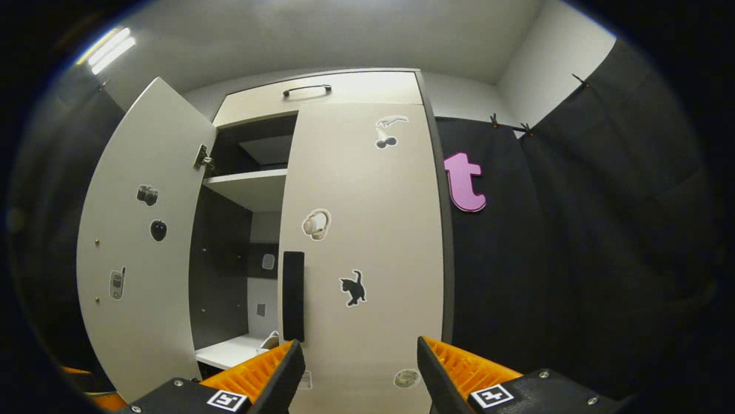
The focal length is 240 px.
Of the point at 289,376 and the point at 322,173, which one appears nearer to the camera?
the point at 289,376

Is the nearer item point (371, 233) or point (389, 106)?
point (371, 233)

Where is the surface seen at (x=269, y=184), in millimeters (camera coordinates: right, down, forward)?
(-222, -61, 508)

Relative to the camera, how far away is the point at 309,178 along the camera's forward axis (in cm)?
39.3

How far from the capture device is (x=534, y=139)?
3.108 feet

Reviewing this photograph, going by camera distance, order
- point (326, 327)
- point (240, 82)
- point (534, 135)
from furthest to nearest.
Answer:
point (240, 82), point (534, 135), point (326, 327)

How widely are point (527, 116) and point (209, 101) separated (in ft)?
9.083

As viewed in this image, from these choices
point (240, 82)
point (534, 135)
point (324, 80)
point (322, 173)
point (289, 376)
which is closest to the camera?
point (289, 376)

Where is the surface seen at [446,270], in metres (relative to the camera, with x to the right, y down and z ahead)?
(0.120, 0.106, 0.330)

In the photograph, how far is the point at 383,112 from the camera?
1.464 ft

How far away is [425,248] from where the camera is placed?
34.2 centimetres

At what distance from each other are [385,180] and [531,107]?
1901mm

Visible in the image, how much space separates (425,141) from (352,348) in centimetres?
41.5

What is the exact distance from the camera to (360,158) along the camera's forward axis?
0.403m

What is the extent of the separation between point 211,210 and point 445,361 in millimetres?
598

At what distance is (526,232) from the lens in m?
0.816

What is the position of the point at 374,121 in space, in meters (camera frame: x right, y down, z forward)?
(0.016, -0.189, 0.436)

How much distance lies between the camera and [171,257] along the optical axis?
345mm

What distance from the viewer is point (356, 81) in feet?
1.633

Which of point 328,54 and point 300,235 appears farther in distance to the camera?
point 328,54

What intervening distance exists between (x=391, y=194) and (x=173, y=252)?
17.62 inches

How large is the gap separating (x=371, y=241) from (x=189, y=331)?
0.471 m

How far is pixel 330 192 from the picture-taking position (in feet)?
1.250
